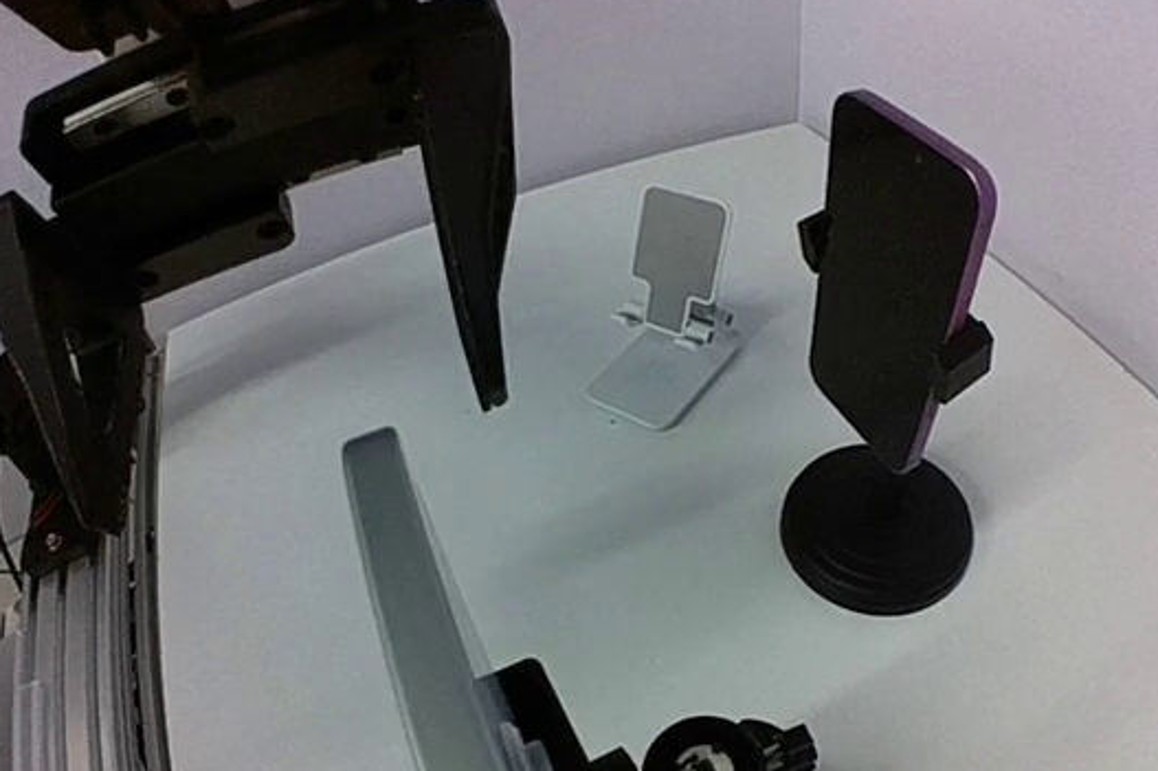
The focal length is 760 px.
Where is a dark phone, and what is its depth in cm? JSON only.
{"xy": [910, 200], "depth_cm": 21.8}
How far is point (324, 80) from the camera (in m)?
0.134
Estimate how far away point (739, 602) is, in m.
0.402
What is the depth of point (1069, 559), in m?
0.401
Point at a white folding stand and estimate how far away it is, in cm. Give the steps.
Position in the image: (655, 381)
Edge pixels: (646, 428), (712, 200)
Size in the image = √((712 - 646)² + (428 - 200)²) = 237 px
Actual size ≈ 15.1 cm
Depth = focal length × actual size / size in the image = 760 × 15.1 / 237 = 48.4 cm
